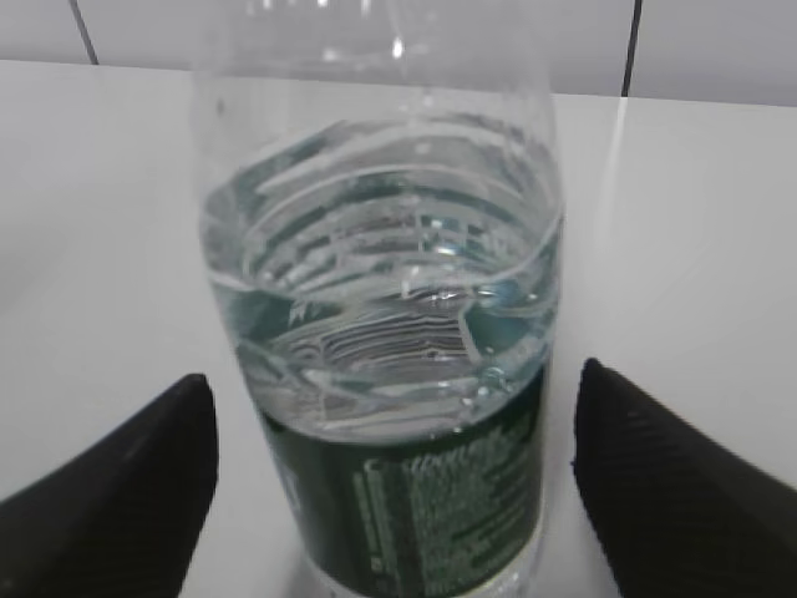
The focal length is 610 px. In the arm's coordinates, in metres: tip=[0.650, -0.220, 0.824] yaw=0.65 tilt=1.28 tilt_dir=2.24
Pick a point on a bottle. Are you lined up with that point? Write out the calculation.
Bottle: pixel (330, 189)
Spot straight below the gripper: (408, 549)
Offset right in the picture ≈ -0.033 m
Offset up in the picture ≈ 0.182 m
Picture right, in the arm's axes = (cos(yaw), sin(yaw)) = (cos(0.65), sin(0.65)) = (0.796, 0.605)
Picture up, in the arm's axes = (-sin(yaw), cos(yaw)) = (-0.605, 0.796)
Move = offset right · picture right + offset up · picture up = -0.033 · (0.796, 0.605) + 0.182 · (-0.605, 0.796) = (-0.136, 0.125) m
Goal = tip + move = (0.650, -0.220) + (-0.136, 0.125) = (0.514, -0.095) m
Length of the move = √((-0.136)² + 0.125²) = 0.185 m
Lined up (within 0.02 m)? 0.185 ≥ 0.02, so no
